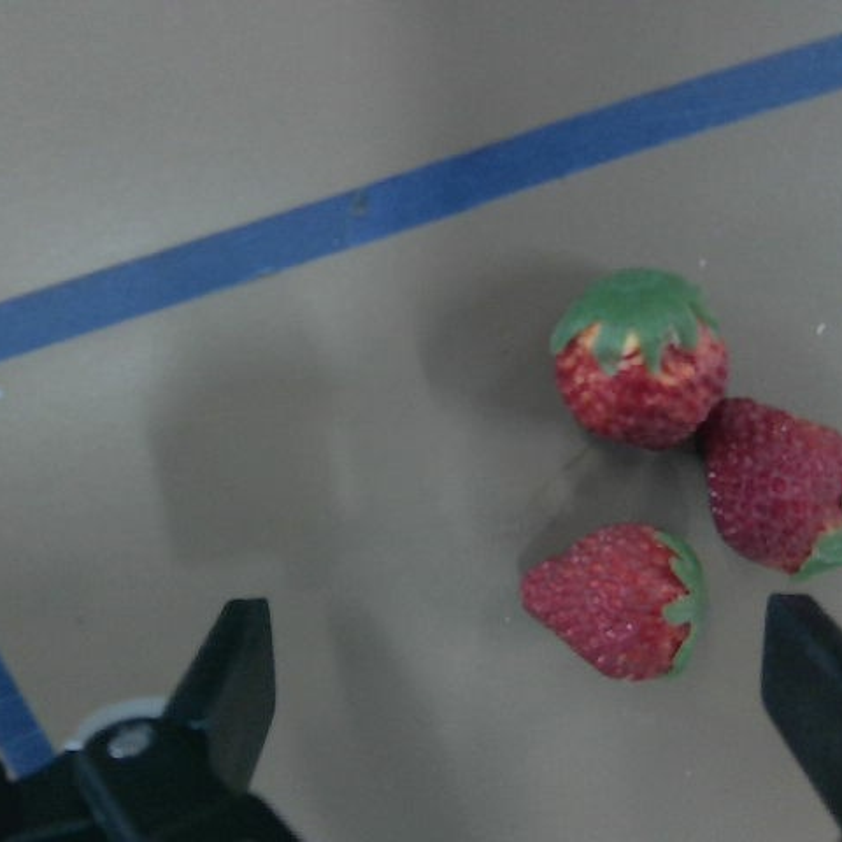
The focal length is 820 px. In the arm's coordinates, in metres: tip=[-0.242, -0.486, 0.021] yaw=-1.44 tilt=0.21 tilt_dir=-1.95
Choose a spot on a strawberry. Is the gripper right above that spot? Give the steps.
Strawberry: at (621, 597)
Spot straight below the gripper: (493, 565)
Error right in the image ≈ 0.021 m
Error up in the image ≈ 0.003 m
Image right, in the arm's axes = (cos(yaw), sin(yaw)) = (cos(-1.44), sin(-1.44)) = (0.130, -0.991)
Image up, in the arm's axes = (-sin(yaw), cos(yaw)) = (0.991, 0.130)
Move = error right × image right + error up × image up = 0.021 × (0.130, -0.991) + 0.003 × (0.991, 0.130) = (0.006, -0.020) m
New position = tip + move = (-0.242, -0.486) + (0.006, -0.020) = (-0.236, -0.506) m
Length of the move = √(0.006² + (-0.020)²) = 0.021 m
Lined up (within 0.02 m)? 0.021 ≥ 0.02, so no
